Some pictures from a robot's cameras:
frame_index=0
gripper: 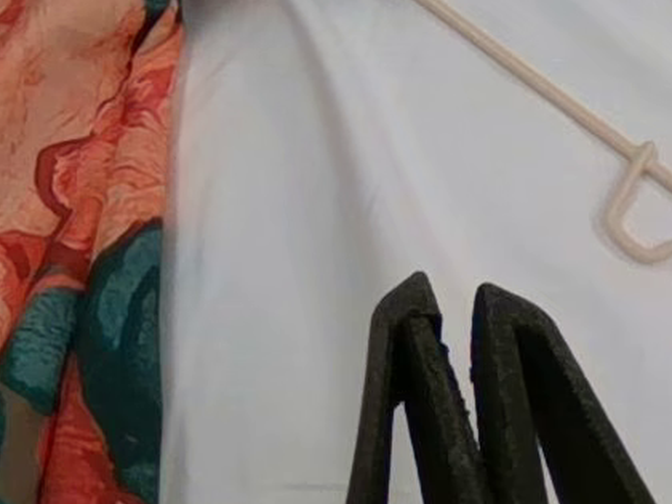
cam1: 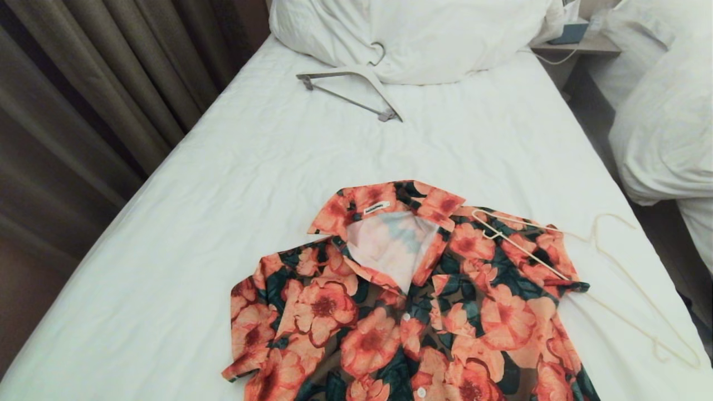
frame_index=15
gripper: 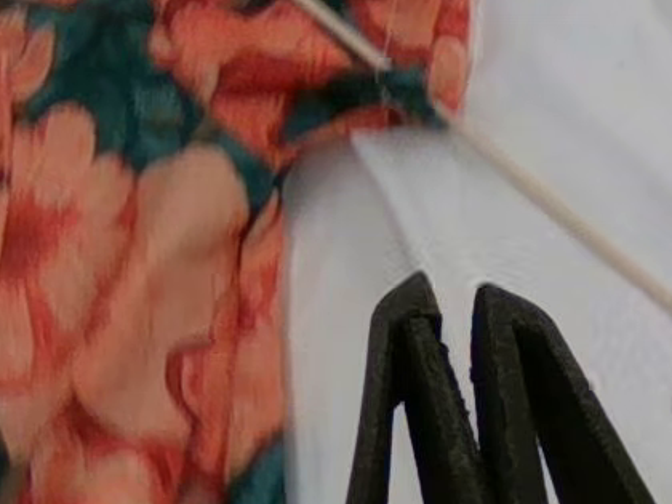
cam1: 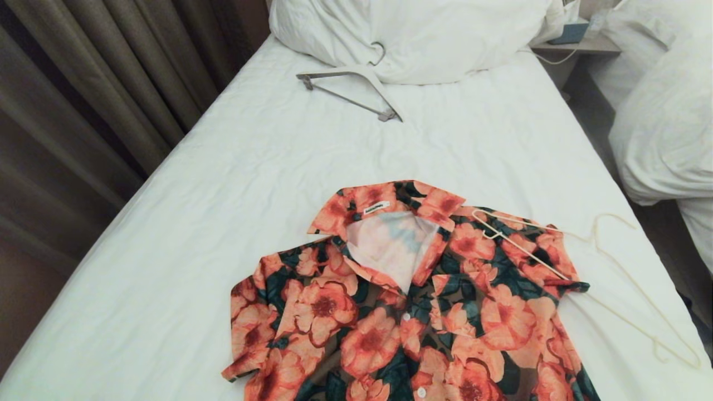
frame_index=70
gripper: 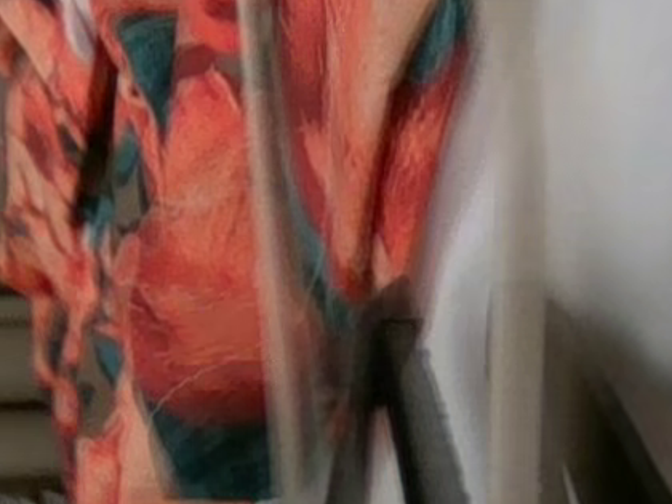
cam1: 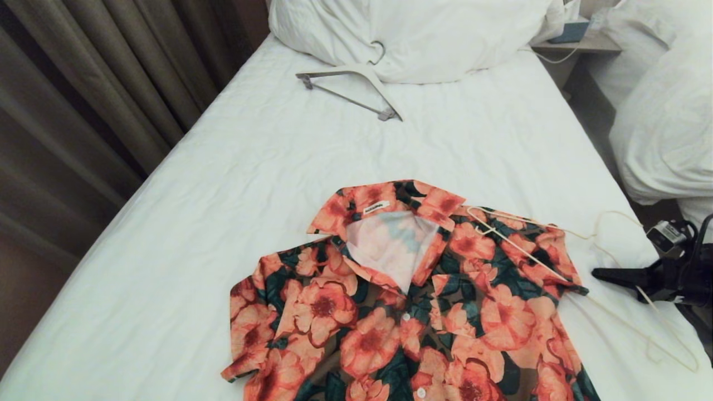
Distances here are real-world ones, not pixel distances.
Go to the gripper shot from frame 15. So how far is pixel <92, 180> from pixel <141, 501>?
Straight line: 4.4 in.
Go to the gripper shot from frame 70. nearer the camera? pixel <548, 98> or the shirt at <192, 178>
I'd say pixel <548, 98>.
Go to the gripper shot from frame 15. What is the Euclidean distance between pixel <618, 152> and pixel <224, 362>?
Estimated: 5.7 in.
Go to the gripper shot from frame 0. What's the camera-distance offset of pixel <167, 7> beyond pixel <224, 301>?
Just about 1.8 in.
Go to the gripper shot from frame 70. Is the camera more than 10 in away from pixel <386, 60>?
no
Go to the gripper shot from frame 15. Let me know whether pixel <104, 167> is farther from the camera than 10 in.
yes
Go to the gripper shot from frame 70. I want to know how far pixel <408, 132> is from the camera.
The depth is 6.9 in.
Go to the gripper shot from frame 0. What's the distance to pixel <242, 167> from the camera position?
Approximately 11.8 in.
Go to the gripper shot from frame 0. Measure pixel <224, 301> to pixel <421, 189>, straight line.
That's roughly 2.5 in.
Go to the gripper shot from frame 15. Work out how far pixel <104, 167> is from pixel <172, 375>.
Estimated: 3.1 in.
